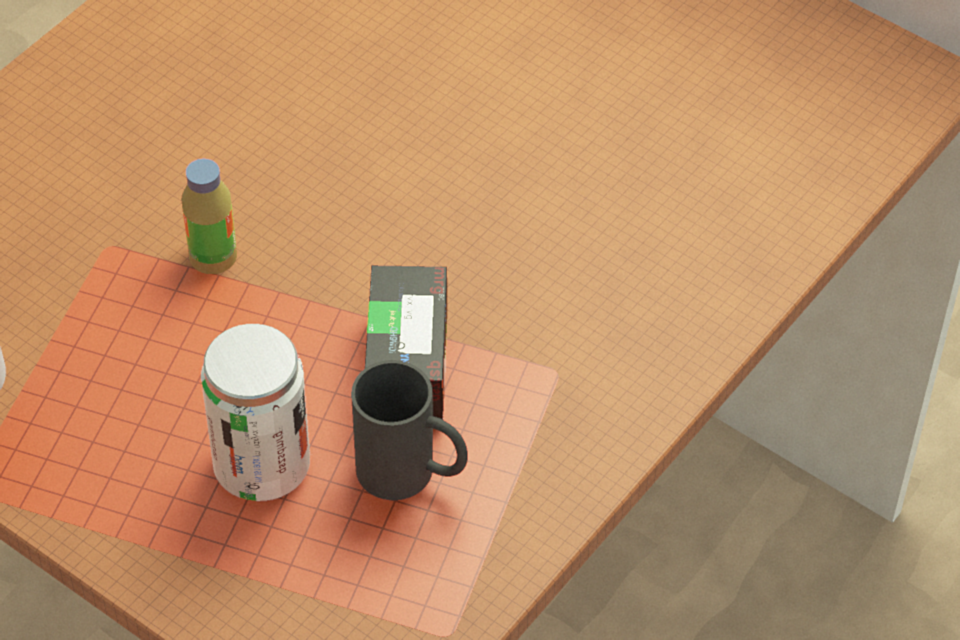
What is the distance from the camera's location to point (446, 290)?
7.004 feet

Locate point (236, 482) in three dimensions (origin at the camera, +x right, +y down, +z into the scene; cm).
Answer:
(-20.7, 13.8, 204.9)

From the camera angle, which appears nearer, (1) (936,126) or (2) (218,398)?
(2) (218,398)

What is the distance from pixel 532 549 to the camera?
6.702ft

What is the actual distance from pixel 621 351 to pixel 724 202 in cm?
20.7

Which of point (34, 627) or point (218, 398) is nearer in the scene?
point (218, 398)

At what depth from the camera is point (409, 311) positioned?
6.920 feet

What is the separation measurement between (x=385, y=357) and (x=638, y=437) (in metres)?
0.235

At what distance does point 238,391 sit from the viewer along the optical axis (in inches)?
77.00

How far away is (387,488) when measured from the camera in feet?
6.753

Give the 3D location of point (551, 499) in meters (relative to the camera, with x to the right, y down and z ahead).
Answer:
(0.062, 0.154, 2.074)

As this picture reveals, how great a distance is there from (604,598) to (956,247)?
650mm

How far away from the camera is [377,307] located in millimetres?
2112

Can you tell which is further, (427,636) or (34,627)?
(34,627)

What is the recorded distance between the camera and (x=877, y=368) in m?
2.824

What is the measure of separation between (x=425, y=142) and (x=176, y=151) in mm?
240

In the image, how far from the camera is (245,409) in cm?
196.5

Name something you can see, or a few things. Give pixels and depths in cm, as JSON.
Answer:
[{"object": "mug", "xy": [401, 445], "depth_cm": 200.9}, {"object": "jar", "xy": [256, 412], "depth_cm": 196.6}]
